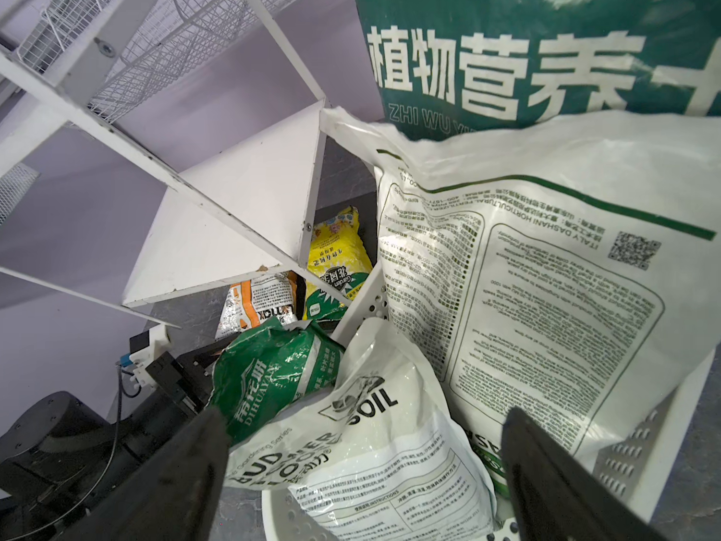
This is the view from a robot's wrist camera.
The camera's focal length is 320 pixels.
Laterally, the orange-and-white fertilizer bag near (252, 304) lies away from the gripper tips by 0.141 m left.
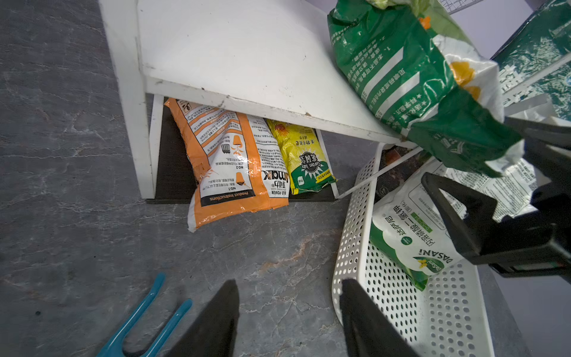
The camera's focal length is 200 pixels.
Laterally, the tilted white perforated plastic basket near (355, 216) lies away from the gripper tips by 0.108 m right.
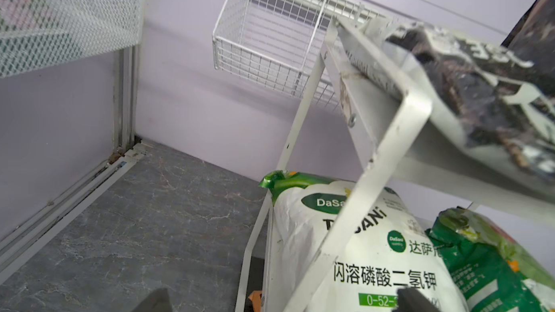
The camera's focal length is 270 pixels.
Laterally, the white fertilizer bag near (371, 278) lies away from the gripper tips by 0.074 m right.
